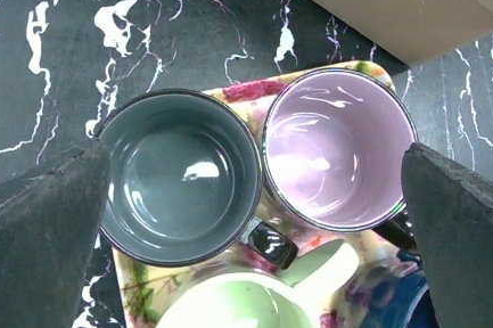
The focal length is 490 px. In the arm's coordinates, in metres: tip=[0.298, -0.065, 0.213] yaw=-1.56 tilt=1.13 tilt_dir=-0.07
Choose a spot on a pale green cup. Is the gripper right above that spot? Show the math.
Pale green cup: at (245, 313)
Spot straight below the gripper: (213, 184)
Gap right in the image ≈ 0.016 m
Gap up in the image ≈ -0.072 m
Image right, in the arm's axes = (cos(yaw), sin(yaw)) = (cos(-1.56), sin(-1.56)) = (0.011, -1.000)
Image up, in the arm's axes = (-sin(yaw), cos(yaw)) = (1.000, 0.011)
Move = gap right · image right + gap up · image up = 0.016 · (0.011, -1.000) + (-0.072) · (1.000, 0.011) = (-0.072, -0.017) m
New position = tip + move = (0.298, -0.065) + (-0.072, -0.017) = (0.226, -0.082) m
Length of the move = √((-0.072)² + (-0.017)²) = 0.074 m
Lined up (within 0.02 m)? 0.074 ≥ 0.02, so no
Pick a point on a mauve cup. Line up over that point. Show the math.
Mauve cup: at (339, 129)
Spot straight below the gripper: (213, 184)
Gap right in the image ≈ 0.080 m
Gap up in the image ≈ 0.035 m
Image right, in the arm's axes = (cos(yaw), sin(yaw)) = (cos(-1.56), sin(-1.56)) = (0.011, -1.000)
Image up, in the arm's axes = (-sin(yaw), cos(yaw)) = (1.000, 0.011)
Move = gap right · image right + gap up · image up = 0.080 · (0.011, -1.000) + 0.035 · (1.000, 0.011) = (0.036, -0.080) m
New position = tip + move = (0.298, -0.065) + (0.036, -0.080) = (0.334, -0.145) m
Length of the move = √(0.036² + (-0.080)²) = 0.088 m
Lined up before moving (within 0.02 m)? 0.088 ≥ 0.02, so no
